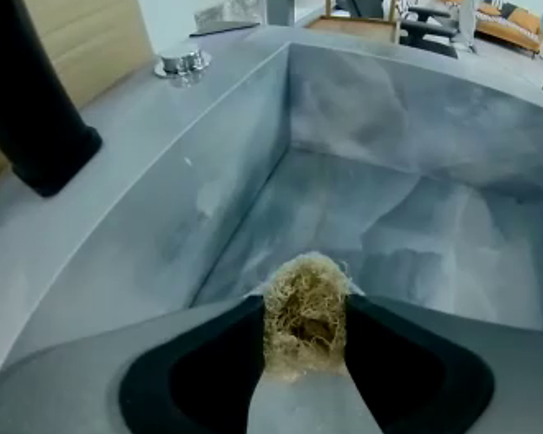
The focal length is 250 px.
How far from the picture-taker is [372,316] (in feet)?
0.265

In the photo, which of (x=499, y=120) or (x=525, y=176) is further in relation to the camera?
(x=525, y=176)

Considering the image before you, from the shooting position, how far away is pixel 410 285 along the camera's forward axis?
0.651 ft

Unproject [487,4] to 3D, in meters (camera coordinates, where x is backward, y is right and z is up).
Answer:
(-1.682, 2.652, 2.554)

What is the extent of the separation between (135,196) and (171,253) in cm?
5.6

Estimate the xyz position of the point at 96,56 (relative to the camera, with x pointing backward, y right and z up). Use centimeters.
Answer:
(-16.8, -15.8, 13.2)

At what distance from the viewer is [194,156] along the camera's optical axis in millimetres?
152

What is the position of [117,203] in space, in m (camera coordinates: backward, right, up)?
(-0.112, -0.074, 0.005)

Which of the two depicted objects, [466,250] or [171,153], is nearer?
[171,153]

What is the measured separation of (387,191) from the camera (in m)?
0.256

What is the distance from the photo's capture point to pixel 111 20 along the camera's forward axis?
0.163 meters

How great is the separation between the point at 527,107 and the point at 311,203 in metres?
0.231

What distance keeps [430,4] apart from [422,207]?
3862 millimetres

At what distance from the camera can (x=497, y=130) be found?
6.71 inches

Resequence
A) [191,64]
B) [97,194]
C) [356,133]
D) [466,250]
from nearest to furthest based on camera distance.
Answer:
[97,194] < [191,64] < [466,250] < [356,133]

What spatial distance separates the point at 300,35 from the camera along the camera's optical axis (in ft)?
0.694

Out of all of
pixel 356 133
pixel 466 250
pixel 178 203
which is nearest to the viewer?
pixel 178 203

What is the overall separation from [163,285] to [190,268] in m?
0.028

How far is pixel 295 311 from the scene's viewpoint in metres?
0.103

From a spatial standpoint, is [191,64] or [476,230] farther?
[476,230]

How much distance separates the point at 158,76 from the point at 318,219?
198 mm

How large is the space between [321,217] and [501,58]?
124.57 inches

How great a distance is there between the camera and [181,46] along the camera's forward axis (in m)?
0.186
